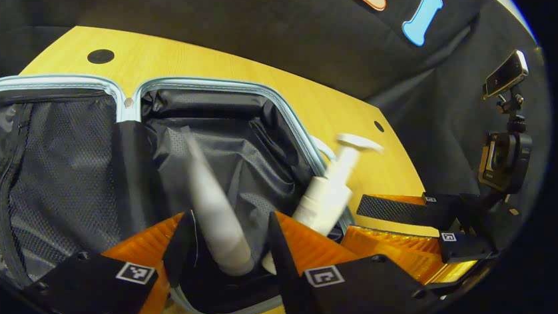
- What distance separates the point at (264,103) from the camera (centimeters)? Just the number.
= 33.8
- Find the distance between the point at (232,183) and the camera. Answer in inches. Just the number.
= 10.8
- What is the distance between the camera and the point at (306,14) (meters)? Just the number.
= 0.409
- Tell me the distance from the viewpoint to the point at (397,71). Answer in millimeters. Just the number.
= 682
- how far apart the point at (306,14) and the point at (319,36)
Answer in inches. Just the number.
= 3.4
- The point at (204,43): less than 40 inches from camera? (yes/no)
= yes
